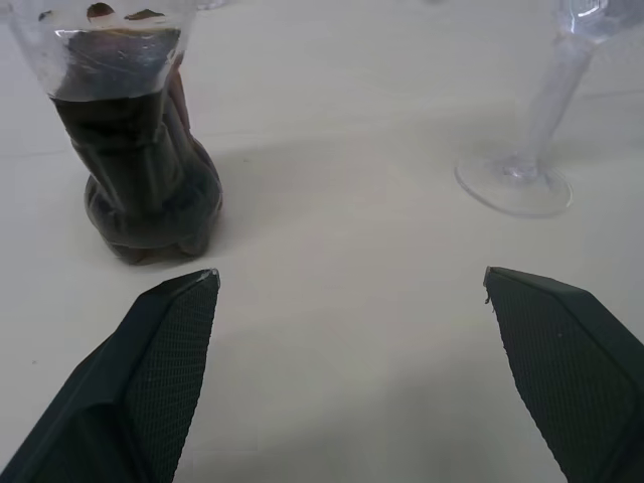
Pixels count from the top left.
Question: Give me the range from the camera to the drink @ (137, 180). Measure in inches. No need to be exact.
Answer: 6

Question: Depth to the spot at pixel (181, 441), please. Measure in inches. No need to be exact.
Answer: 3

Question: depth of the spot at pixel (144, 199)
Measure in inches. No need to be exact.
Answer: 6

